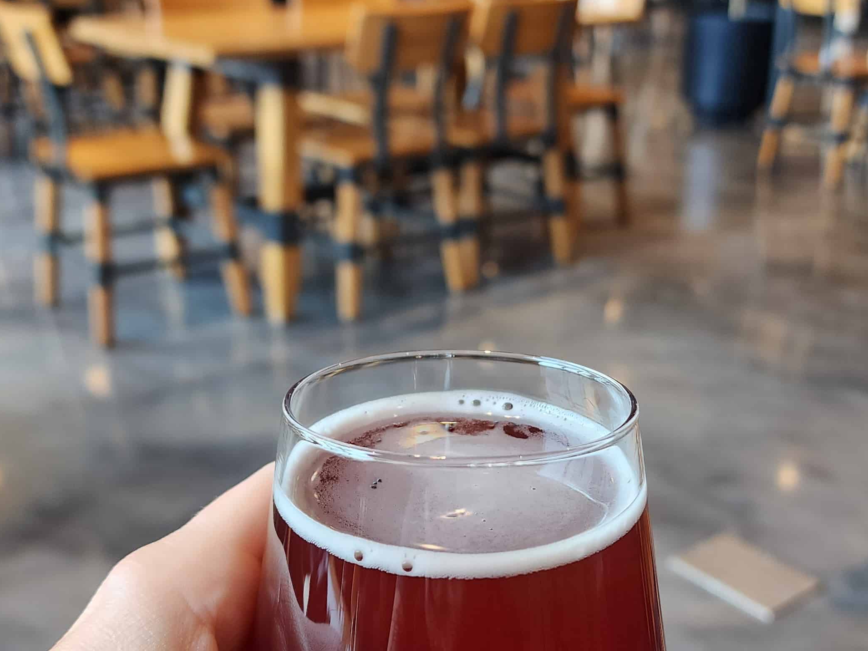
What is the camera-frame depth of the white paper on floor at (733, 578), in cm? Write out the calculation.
Opposite edges: (668, 561), (817, 584)
True span across the line of sight ~ 31.7 cm
Apparent span = sqrt((817 - 668)**2 + (584 - 561)**2) = 151 px
Focal length ~ 1110 px
Distance from the camera = focal length * true span / apparent span = 1110 * 31.7 / 151 = 233.0 cm
